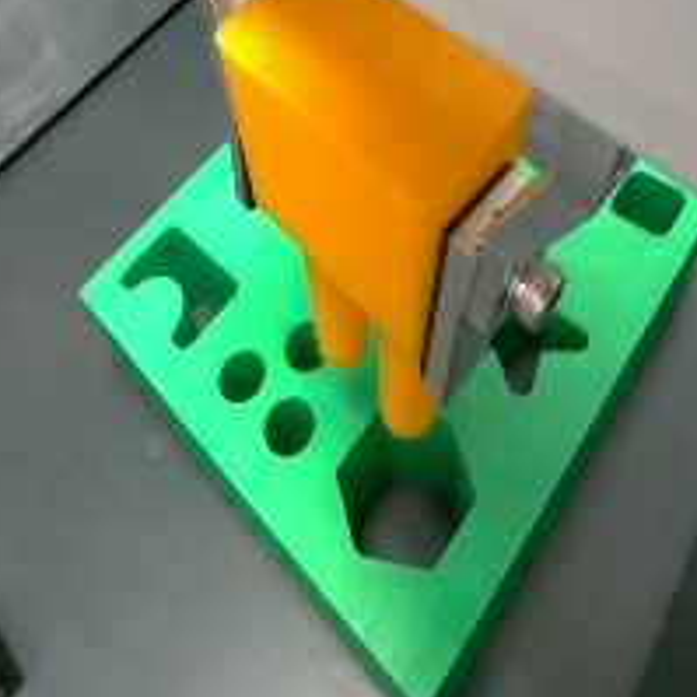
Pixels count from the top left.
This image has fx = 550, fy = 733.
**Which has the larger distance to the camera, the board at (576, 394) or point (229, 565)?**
point (229, 565)

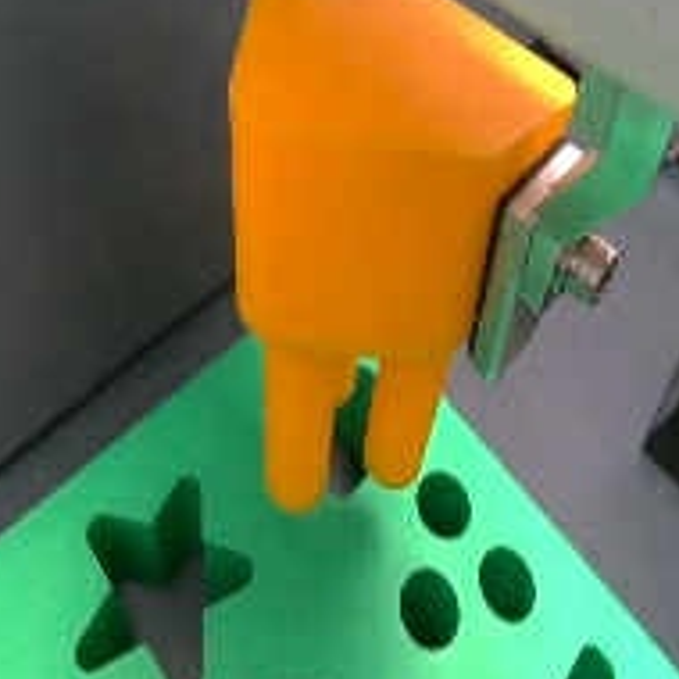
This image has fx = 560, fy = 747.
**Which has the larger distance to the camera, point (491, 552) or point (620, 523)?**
point (620, 523)

